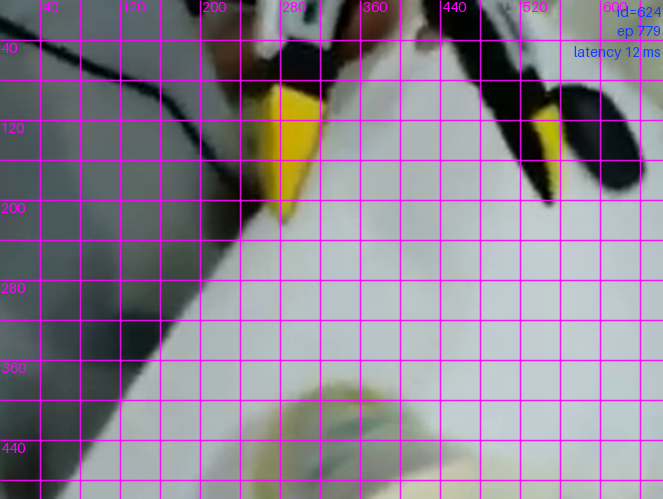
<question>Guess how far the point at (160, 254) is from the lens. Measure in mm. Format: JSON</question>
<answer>{"estimate_mm": 301}</answer>
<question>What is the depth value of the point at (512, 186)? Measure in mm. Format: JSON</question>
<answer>{"estimate_mm": 357}</answer>
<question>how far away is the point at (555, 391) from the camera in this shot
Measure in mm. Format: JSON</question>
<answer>{"estimate_mm": 307}</answer>
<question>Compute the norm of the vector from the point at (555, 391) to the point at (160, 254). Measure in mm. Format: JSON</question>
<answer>{"estimate_mm": 253}</answer>
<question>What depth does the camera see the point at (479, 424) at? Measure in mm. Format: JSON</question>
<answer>{"estimate_mm": 289}</answer>
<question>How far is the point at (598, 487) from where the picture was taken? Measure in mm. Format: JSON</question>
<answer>{"estimate_mm": 291}</answer>
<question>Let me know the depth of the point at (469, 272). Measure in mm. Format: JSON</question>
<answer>{"estimate_mm": 323}</answer>
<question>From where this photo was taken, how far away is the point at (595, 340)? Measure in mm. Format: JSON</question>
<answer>{"estimate_mm": 328}</answer>
